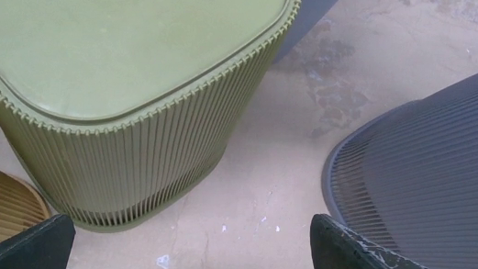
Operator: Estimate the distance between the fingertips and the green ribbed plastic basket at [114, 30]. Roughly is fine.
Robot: It measures 12 centimeters.
